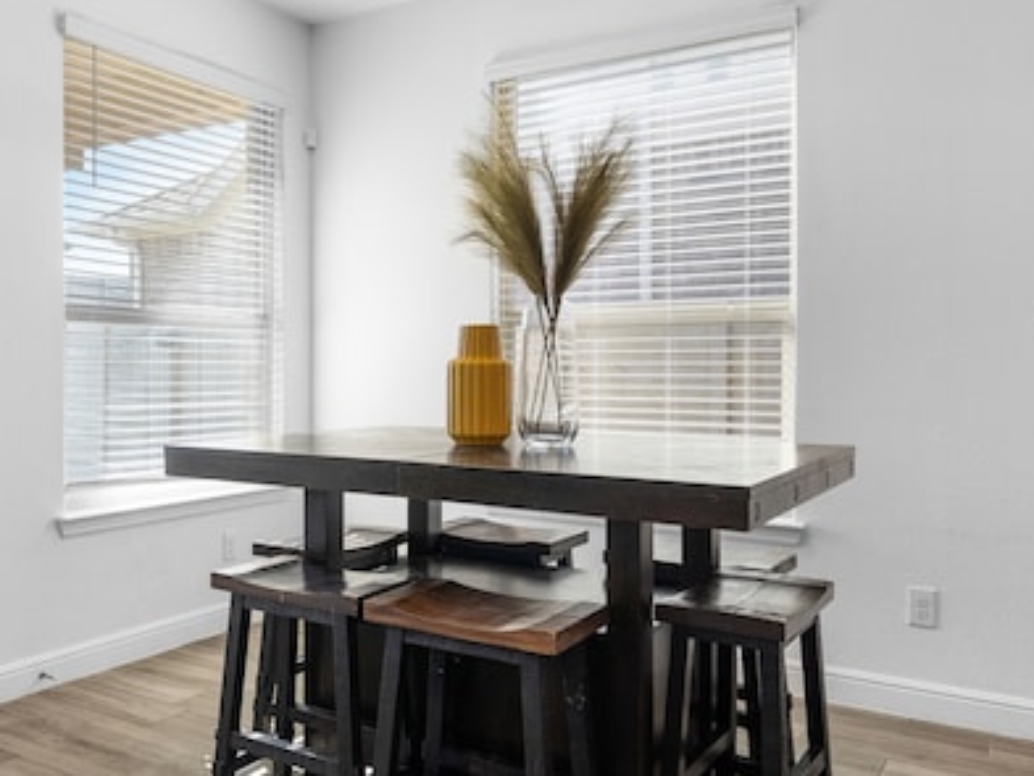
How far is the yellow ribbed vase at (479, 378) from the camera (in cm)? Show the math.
Edges: (479, 323), (479, 447)
True size: about 30.1 cm
Apparent size = 447 - 323 = 124 px
Focal length: about 1000 px
Distance from the camera = focal length * true size / apparent size = 1000 * 30.1 / 124 = 242.7 cm
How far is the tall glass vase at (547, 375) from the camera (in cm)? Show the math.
Edges: (540, 305), (540, 447)
True size: about 33.7 cm
Apparent size = 447 - 305 = 142 px
Distance from the camera = focal length * true size / apparent size = 1000 * 33.7 / 142 = 237.3 cm
